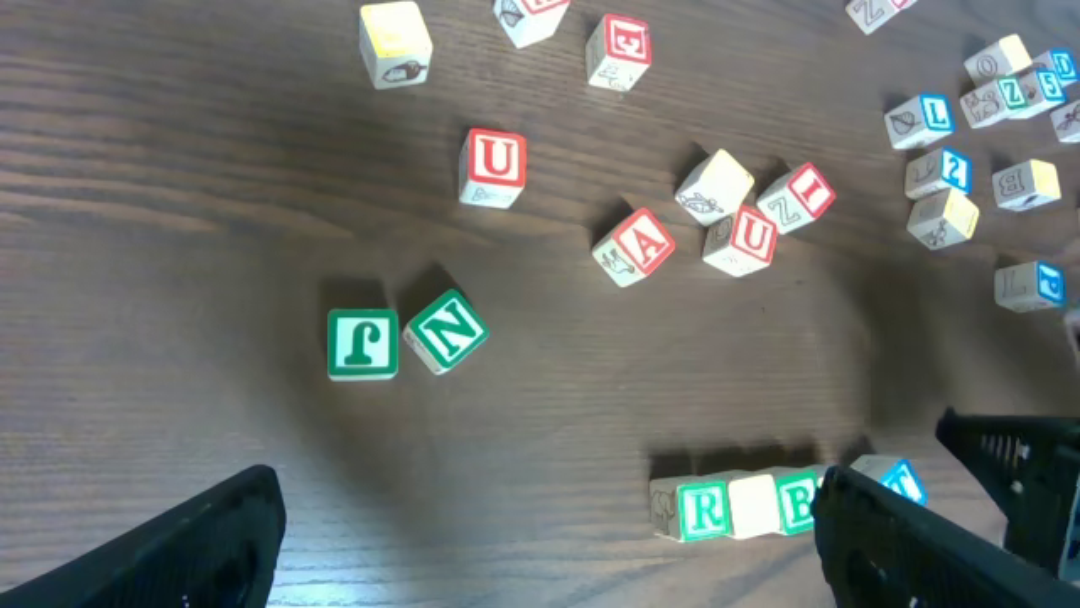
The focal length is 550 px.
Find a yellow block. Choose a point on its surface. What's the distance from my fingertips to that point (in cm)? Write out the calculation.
Where the fingertips would meet: pixel (538, 499), depth ≈ 9.5 cm
Yellow block: pixel (388, 34), depth ≈ 28.1 cm
Forward = object depth − fingertip depth = 28.1 − 9.5 = 18.6 cm
Right of the fingertips ≈ -7.9 cm
Down from the fingertips ≈ -17.3 cm
Total distance = √(forward² + right² + down²) = √(18.6² + (-7.9)² + (-17.3)²) = 26.6 cm
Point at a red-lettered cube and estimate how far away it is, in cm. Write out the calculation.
Position in the image: (493, 159)
Opposite edges: (492, 130), (492, 206)
Span in pixels = 206 − 130 = 76 px
Actual span ≈ 4.0 cm
Depth = focal length × actual span ÷ span in pixels = 550 × 4.0 ÷ 76 = 28.9 cm
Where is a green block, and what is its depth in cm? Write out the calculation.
Position in the image: (361, 330)
Opposite edges: (363, 309), (363, 379)
Span in pixels = 379 − 309 = 70 px
Actual span ≈ 3.1 cm
Depth = focal length × actual span ÷ span in pixels = 550 × 3.1 ÷ 70 = 24.4 cm
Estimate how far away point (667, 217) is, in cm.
35.1
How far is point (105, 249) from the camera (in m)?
0.248
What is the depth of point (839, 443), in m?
0.361
